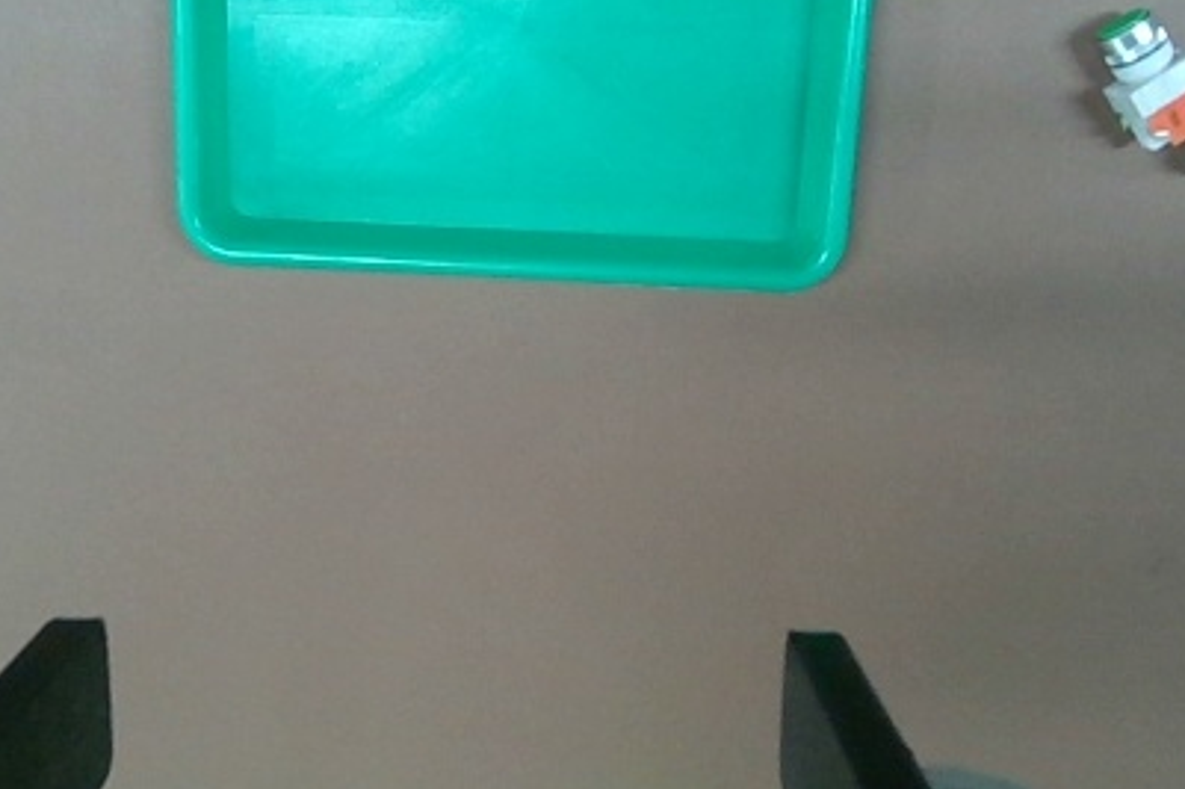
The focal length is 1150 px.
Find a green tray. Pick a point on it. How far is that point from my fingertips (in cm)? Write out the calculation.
Where the fingertips would meet: pixel (448, 697), depth: about 16.4 cm
Green tray: pixel (521, 7), depth: about 57.3 cm
Ahead = object depth - fingertip depth = 57.3 - 16.4 = 40.9 cm
Right of the fingertips: about 1.1 cm
Down from the fingertips: about -19.1 cm
Total distance = sqrt(ahead^2 + right^2 + down^2) = sqrt(40.9^2 + 1.1^2 + (-19.1)^2) = 45.2 cm
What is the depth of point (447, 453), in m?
0.632
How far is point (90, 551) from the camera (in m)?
0.658
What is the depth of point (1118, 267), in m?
0.591
